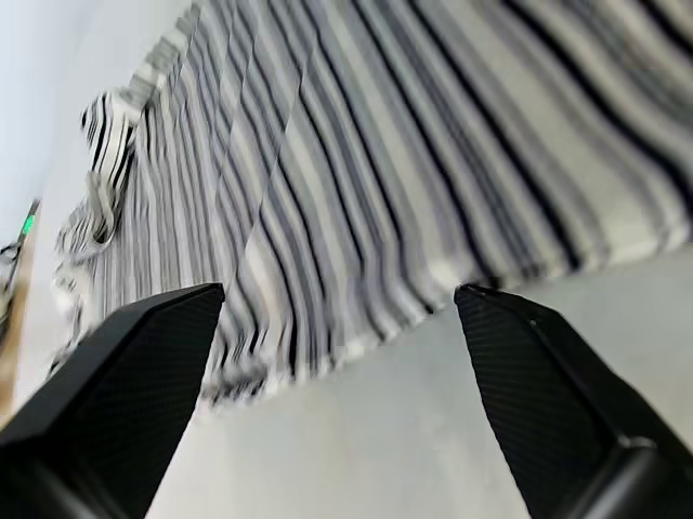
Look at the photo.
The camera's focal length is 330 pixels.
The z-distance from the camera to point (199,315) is 8.4 cm.
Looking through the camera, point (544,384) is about 6.0 cm away.
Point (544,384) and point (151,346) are 7.5 cm apart.
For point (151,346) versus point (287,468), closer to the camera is point (151,346).
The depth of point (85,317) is 30.1 cm.
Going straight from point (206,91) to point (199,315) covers 23.6 cm.
